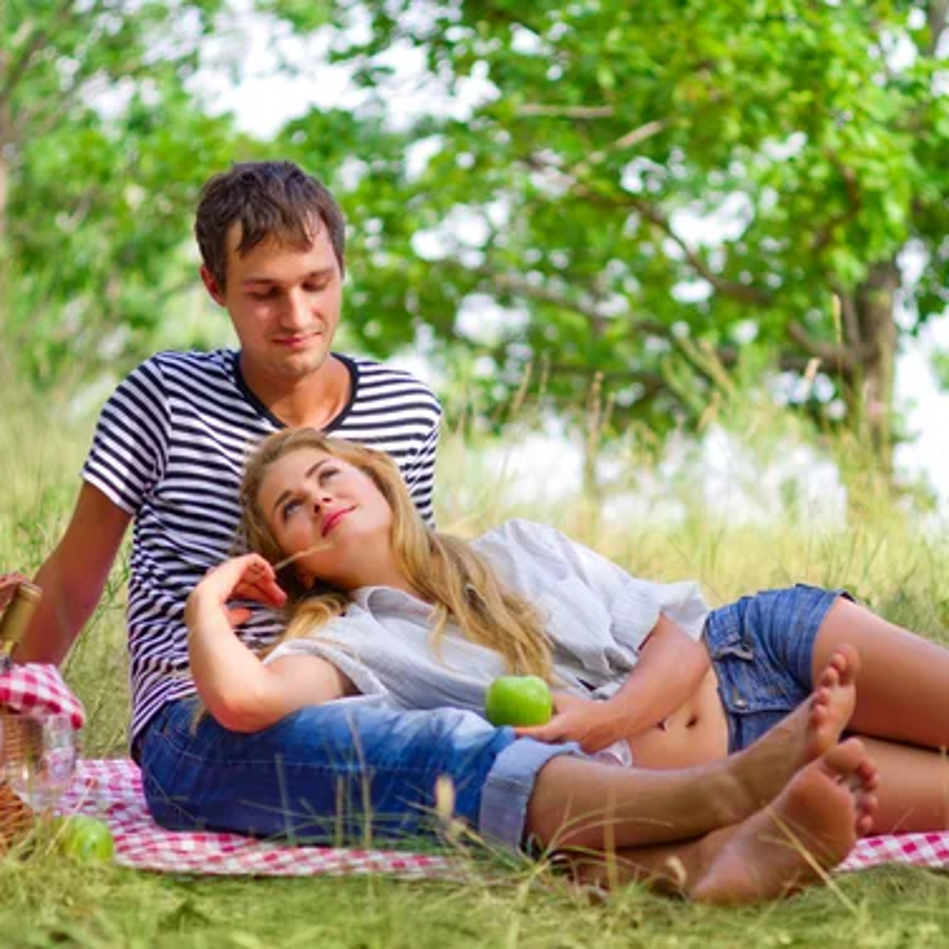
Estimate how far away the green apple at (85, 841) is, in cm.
262.1
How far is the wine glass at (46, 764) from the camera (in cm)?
275.0
